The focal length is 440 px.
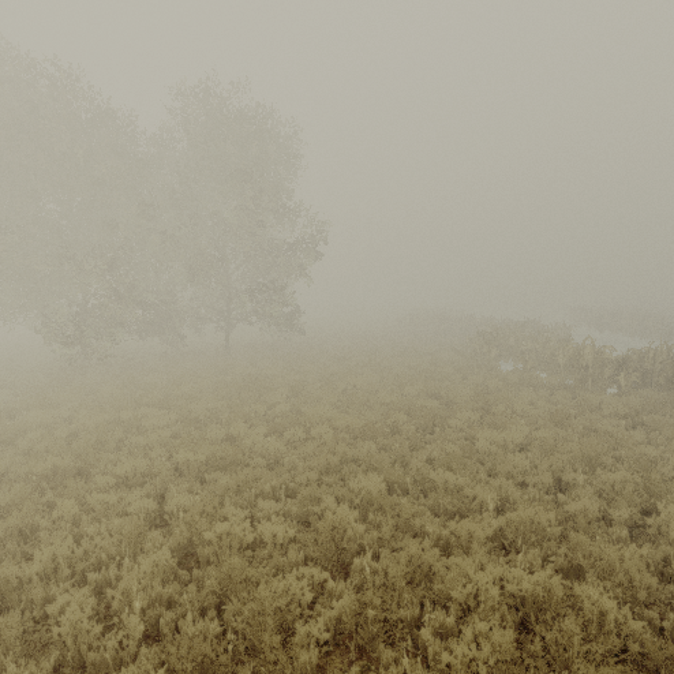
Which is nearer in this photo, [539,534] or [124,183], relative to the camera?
[539,534]

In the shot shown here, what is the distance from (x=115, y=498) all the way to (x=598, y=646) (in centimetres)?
674

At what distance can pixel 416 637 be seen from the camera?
484 centimetres

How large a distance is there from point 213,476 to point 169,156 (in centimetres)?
1765

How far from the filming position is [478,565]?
19.4 feet

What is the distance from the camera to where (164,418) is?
11.9 metres

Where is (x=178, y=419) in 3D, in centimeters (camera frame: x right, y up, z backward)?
(-458, -237, -1225)

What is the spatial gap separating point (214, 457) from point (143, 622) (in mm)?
3948

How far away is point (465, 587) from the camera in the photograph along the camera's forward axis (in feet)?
17.3

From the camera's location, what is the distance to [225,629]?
4.98 meters

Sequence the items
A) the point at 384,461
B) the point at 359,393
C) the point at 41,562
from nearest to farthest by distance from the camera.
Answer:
the point at 41,562, the point at 384,461, the point at 359,393

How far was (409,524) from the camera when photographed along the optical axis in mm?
6850

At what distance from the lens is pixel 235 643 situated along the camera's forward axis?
461 centimetres

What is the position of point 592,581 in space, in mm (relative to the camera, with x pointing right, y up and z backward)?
(3095, -2988, -5510)

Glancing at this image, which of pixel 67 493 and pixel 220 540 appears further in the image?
pixel 67 493

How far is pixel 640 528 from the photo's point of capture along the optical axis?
6.77 meters

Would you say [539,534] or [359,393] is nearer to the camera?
[539,534]

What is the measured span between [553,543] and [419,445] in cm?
417

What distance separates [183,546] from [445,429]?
24.2ft

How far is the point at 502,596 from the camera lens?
16.1 ft

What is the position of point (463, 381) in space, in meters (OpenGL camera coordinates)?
(4.68, -1.68, -16.68)

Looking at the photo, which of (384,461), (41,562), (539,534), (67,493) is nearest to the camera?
(41,562)
